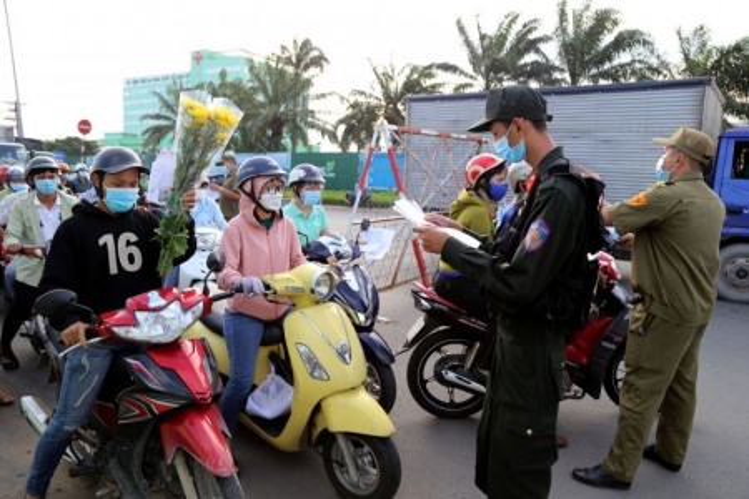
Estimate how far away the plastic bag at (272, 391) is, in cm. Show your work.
Edge pixels: (274, 368), (246, 412)
Real size ≈ 29.5 cm
Size in the image = √((274 - 246)² + (412 - 368)²) = 52 px
Focal length ≈ 540 px
Depth = focal length × real size / size in the image = 540 × 29.5 / 52 = 306.3 cm
